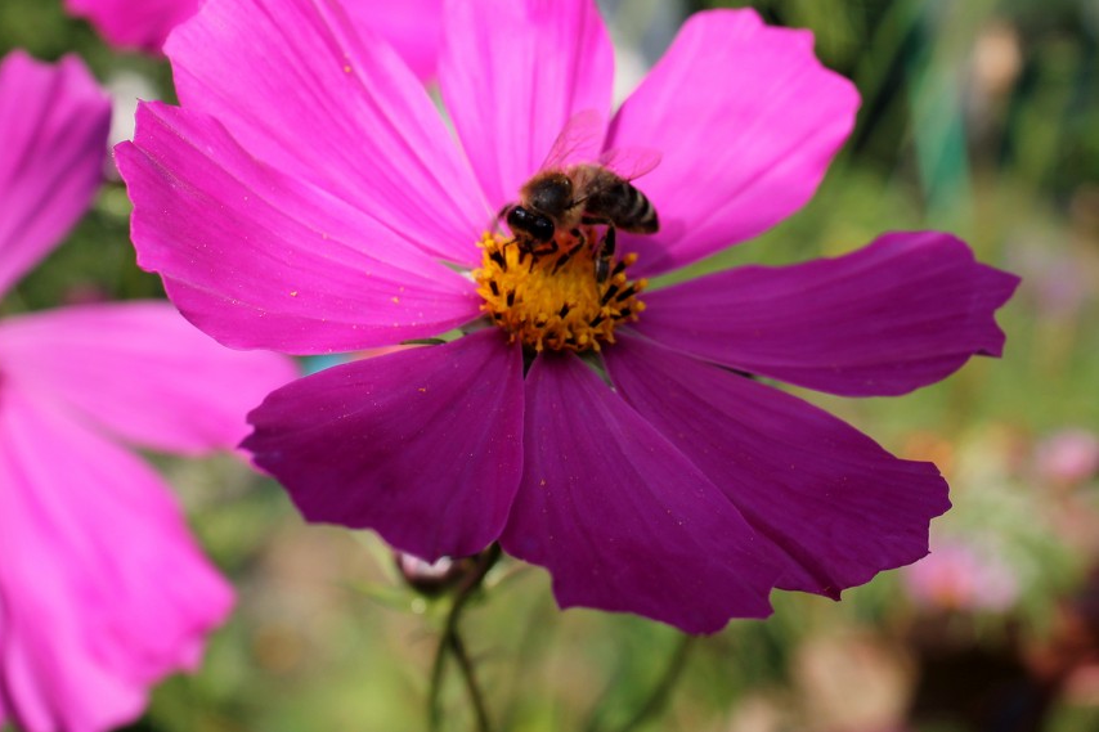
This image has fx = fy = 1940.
Give the 3D distance separating the pink petal at (x=842, y=317) and the flower disc floret at (x=555, y=295). Give it in cm. A rough figure will do. Reply in plain English. Answer: roughly 2 centimeters
Let me know the depth of the pink petal at (x=842, y=317). Give it in cm. A rough figure will do. Reply in plain English. Answer: It's 16 centimeters away.
How long is the pink cosmos flower at (x=550, y=338), as best you can tell in cm? A rough figure will do. Reply in plain English. Answer: 7 centimeters, roughly.
